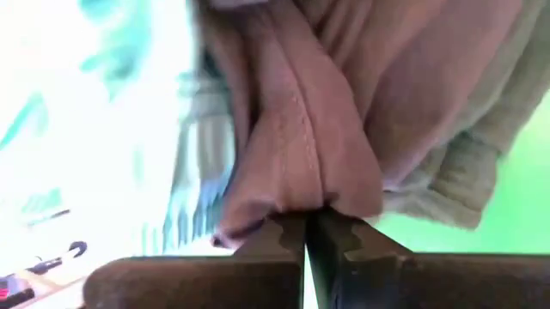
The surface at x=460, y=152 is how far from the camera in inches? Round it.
5 inches.
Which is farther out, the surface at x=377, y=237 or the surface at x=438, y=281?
The surface at x=377, y=237.
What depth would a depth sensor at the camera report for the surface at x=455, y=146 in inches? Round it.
5 inches.
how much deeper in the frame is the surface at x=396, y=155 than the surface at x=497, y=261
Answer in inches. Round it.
3 inches.
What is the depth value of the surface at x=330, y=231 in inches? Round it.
3 inches.
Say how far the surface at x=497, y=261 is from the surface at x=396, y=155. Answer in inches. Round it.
4 inches.
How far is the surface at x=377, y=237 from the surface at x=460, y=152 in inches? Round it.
4 inches.
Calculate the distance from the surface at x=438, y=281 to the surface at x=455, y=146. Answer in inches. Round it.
5 inches.
